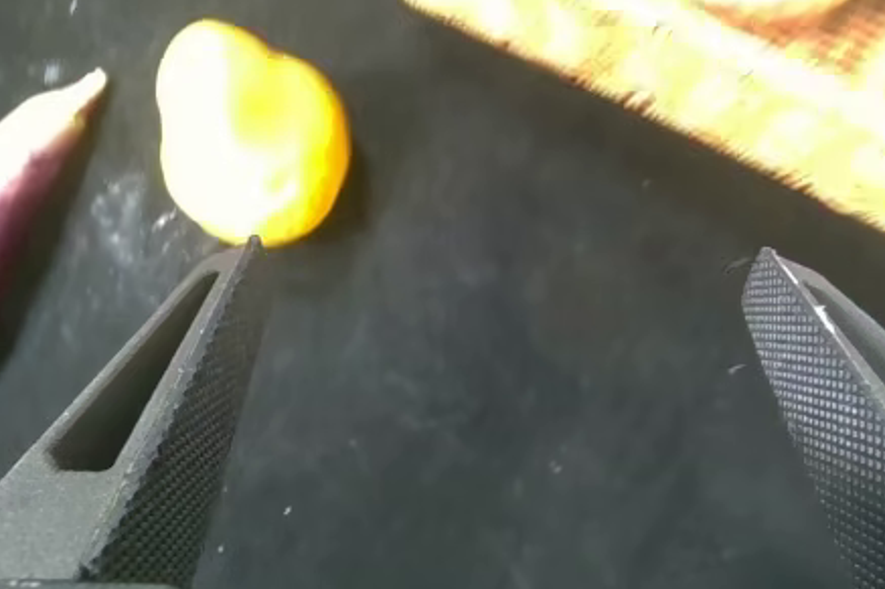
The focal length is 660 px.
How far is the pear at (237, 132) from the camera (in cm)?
24.2
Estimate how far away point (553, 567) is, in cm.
24.6
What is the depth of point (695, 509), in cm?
24.0
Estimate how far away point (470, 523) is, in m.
0.254
